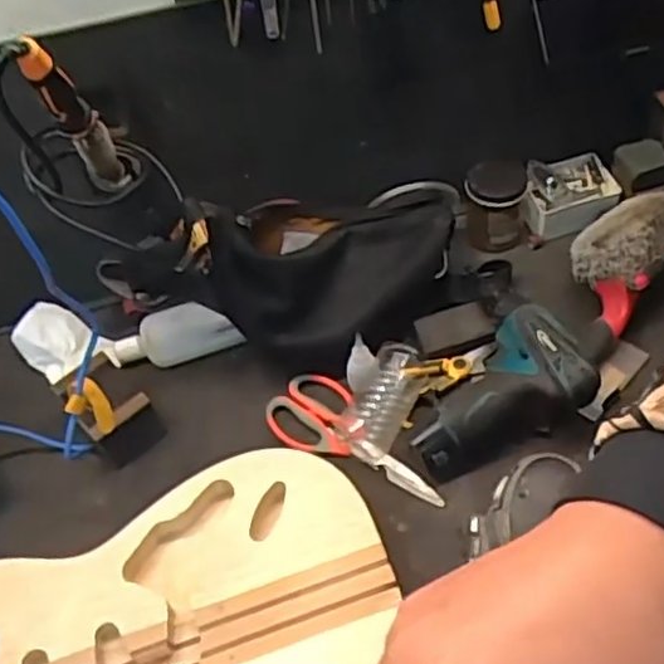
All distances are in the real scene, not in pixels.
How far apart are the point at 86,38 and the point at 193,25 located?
94mm

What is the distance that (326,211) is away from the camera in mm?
816

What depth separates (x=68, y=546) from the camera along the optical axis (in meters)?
0.760

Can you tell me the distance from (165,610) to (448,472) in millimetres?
280

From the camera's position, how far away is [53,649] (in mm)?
668

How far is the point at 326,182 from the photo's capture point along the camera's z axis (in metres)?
0.894

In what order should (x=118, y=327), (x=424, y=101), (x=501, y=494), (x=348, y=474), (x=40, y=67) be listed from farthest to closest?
(x=118, y=327)
(x=424, y=101)
(x=348, y=474)
(x=501, y=494)
(x=40, y=67)

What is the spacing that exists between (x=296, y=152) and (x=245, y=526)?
1.308 feet

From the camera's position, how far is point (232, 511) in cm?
73.2

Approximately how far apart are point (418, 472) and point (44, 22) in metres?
0.524

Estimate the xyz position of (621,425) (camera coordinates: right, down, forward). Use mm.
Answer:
(123, 40, 325)

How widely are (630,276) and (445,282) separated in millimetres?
196

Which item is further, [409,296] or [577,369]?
[409,296]

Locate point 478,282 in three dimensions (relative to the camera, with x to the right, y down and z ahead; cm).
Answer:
(15.9, -5.4, 83.9)

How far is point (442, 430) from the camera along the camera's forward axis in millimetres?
723

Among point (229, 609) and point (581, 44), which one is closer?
point (229, 609)

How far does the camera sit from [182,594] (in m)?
0.684

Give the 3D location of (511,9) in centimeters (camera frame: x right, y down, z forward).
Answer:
(17.5, -31.5, 75.4)

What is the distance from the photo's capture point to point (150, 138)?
81.4 centimetres

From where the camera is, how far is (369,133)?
85.3cm

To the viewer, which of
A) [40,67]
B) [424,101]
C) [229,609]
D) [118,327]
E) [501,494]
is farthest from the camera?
[118,327]

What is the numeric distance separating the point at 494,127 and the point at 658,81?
0.184 m

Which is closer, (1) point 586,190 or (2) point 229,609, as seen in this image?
(2) point 229,609
